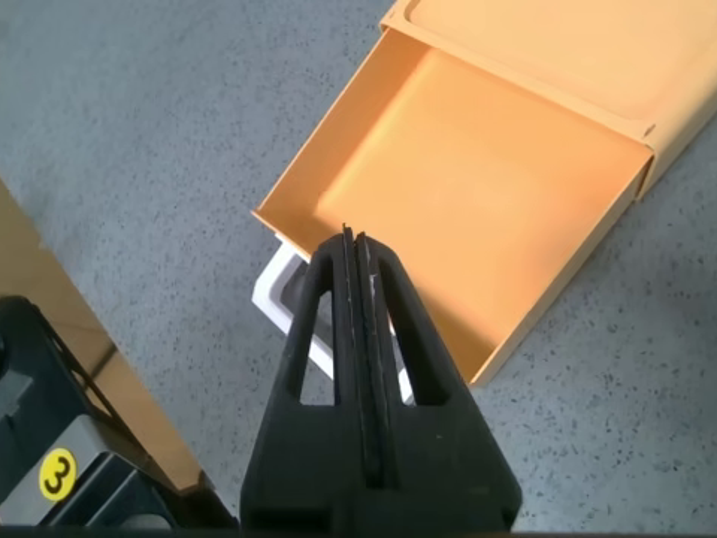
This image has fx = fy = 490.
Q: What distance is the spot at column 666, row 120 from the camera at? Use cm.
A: 25.7 cm
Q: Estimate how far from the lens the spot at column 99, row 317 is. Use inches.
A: 18.5 in
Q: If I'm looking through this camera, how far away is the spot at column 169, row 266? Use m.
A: 0.453 m
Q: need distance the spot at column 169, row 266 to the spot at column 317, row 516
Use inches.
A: 16.8 in
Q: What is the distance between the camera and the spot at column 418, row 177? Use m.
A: 0.379 m
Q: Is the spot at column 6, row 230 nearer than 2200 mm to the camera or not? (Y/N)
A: Y
